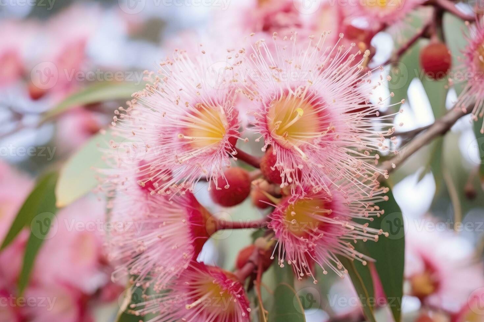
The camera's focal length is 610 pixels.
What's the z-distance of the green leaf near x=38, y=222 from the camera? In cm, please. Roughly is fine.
18 cm.
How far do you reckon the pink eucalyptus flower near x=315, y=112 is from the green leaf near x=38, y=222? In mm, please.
94 mm.
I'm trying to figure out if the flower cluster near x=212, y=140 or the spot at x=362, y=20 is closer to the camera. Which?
The flower cluster near x=212, y=140.
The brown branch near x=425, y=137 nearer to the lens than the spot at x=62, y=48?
Yes.
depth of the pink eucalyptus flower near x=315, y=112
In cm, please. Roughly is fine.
13 cm.
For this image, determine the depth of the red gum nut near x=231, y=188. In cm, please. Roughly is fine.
14 cm.
